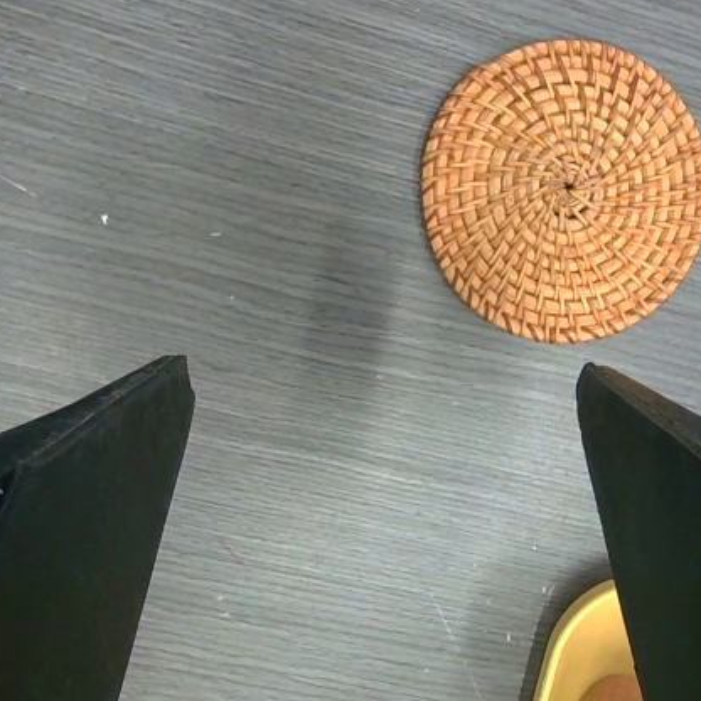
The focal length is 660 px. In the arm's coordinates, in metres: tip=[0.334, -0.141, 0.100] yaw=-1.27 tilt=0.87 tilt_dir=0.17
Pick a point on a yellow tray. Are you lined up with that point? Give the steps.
Yellow tray: pixel (588, 649)
Going straight down, the gripper lands at: (349, 340)
Gap right in the image ≈ 0.089 m
Gap up in the image ≈ -0.114 m
Image right, in the arm's axes = (cos(yaw), sin(yaw)) = (cos(-1.27), sin(-1.27)) = (0.296, -0.955)
Image up, in the arm's axes = (-sin(yaw), cos(yaw)) = (0.955, 0.296)
Move = gap right × image right + gap up × image up = 0.089 × (0.296, -0.955) + (-0.114) × (0.955, 0.296) = (-0.083, -0.119) m
New position = tip + move = (0.334, -0.141) + (-0.083, -0.119) = (0.251, -0.260) m
Length of the move = √((-0.083)² + (-0.119)²) = 0.145 m
Lined up (within 0.02 m)? 0.145 ≥ 0.02, so no
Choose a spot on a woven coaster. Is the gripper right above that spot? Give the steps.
Woven coaster: pixel (567, 179)
Going straight down, the gripper lands at: (349, 340)
Gap right in the image ≈ 0.075 m
Gap up in the image ≈ 0.058 m
Image right, in the arm's axes = (cos(yaw), sin(yaw)) = (cos(-1.27), sin(-1.27)) = (0.296, -0.955)
Image up, in the arm's axes = (-sin(yaw), cos(yaw)) = (0.955, 0.296)
Move = gap right × image right + gap up × image up = 0.075 × (0.296, -0.955) + 0.058 × (0.955, 0.296) = (0.078, -0.054) m
New position = tip + move = (0.334, -0.141) + (0.078, -0.054) = (0.412, -0.195) m
Length of the move = √(0.078² + (-0.054)²) = 0.095 m
Lined up (within 0.02 m)? 0.095 ≥ 0.02, so no
